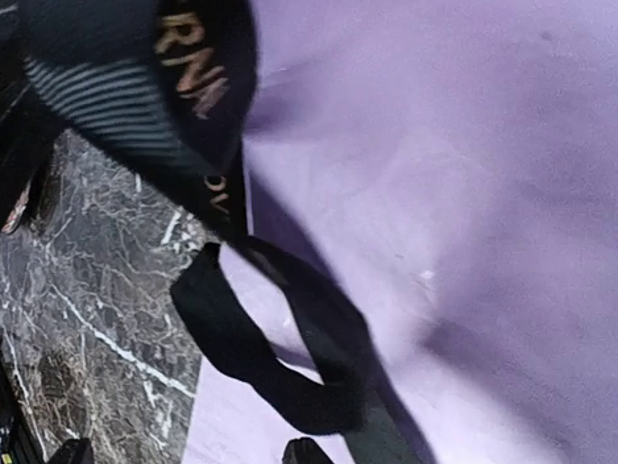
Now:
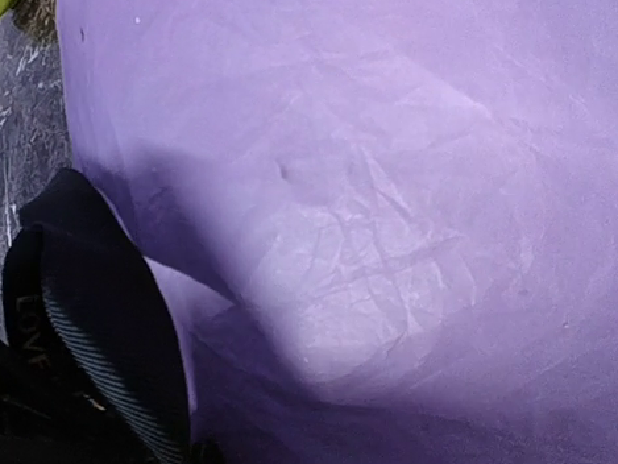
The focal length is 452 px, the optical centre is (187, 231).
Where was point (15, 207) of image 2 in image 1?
hidden
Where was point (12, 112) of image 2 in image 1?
hidden
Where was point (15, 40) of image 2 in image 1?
out of view
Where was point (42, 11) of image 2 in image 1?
out of view
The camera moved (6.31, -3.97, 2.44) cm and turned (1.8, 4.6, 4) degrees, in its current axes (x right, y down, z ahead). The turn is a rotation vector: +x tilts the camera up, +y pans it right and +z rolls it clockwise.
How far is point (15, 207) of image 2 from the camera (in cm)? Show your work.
Same point in image 1: hidden, so can't triangulate
Estimated depth ~ 32.0 cm
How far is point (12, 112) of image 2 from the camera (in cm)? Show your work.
Same point in image 1: hidden, so can't triangulate
Estimated depth ~ 35.0 cm
